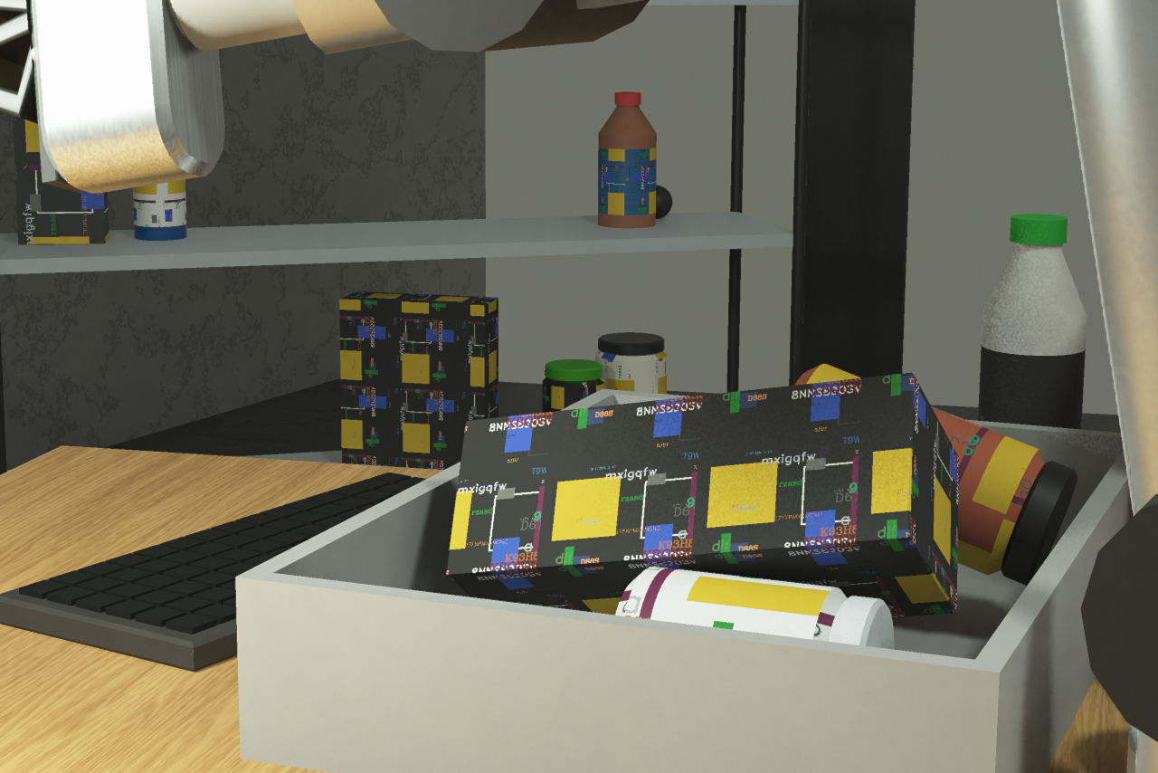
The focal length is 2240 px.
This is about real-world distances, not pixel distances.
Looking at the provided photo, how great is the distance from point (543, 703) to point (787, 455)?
16.3 centimetres

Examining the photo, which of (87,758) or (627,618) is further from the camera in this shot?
(87,758)

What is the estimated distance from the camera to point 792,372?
254.4 cm

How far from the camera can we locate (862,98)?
3725mm

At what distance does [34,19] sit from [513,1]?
174 millimetres

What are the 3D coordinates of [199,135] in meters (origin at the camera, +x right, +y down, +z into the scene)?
(-0.127, -0.084, 0.749)

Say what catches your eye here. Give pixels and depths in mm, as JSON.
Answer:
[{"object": "box", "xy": [714, 496], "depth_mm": 934}]

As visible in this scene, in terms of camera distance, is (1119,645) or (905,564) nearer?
(1119,645)

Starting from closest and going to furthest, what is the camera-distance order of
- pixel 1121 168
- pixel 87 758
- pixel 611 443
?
pixel 1121 168 < pixel 87 758 < pixel 611 443

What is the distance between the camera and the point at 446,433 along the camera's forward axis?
8.197ft

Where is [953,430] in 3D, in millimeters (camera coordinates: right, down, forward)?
(171, 20, 1019)

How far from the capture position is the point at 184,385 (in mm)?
5300

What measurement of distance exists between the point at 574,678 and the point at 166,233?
168.0 cm

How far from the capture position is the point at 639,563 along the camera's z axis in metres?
0.937

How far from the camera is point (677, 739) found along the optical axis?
0.819 meters

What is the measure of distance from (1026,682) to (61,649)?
0.450 meters

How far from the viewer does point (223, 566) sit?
1.100m

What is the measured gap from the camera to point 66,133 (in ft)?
2.421
